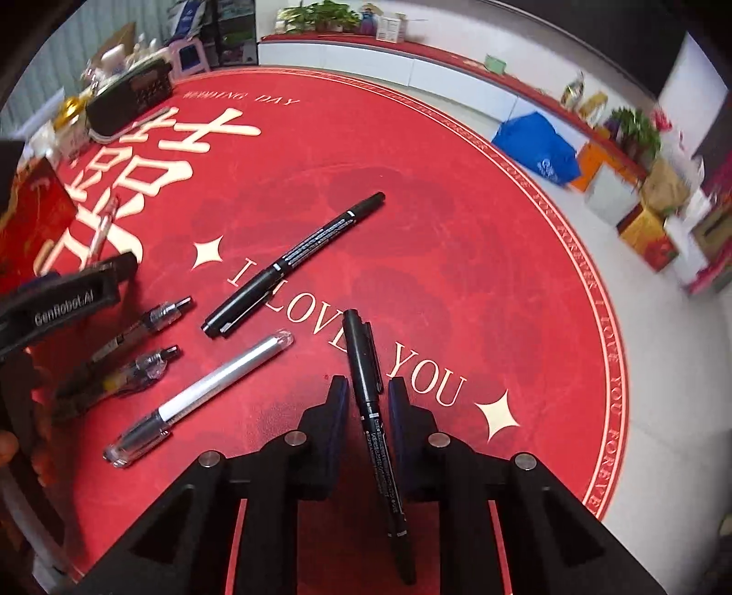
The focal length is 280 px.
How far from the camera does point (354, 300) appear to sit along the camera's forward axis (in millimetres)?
151

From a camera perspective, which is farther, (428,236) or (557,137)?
(557,137)

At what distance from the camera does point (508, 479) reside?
61 millimetres

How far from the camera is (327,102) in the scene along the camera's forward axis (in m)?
0.259

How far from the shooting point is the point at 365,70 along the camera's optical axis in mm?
1143

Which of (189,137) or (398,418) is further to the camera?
(189,137)

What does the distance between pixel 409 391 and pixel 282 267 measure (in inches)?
3.63

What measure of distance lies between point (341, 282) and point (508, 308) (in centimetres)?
10.4

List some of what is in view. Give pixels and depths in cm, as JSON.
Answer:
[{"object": "blue bag", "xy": [535, 151], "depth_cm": 93.0}, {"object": "black marker", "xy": [373, 412], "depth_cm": 11.3}, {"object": "white pen", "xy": [201, 398], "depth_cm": 11.3}]

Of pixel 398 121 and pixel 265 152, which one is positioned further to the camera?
pixel 398 121

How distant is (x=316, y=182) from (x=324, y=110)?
140 millimetres

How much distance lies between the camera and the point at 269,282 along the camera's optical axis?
143 mm

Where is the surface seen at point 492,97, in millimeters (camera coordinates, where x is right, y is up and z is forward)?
(614, 1067, 988)

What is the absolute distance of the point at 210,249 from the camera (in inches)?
6.17

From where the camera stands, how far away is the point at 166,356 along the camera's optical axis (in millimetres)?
119

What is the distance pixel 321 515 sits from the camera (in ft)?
0.337

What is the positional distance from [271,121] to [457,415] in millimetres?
310

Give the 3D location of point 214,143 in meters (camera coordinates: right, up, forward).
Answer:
(-0.152, 0.167, 0.211)
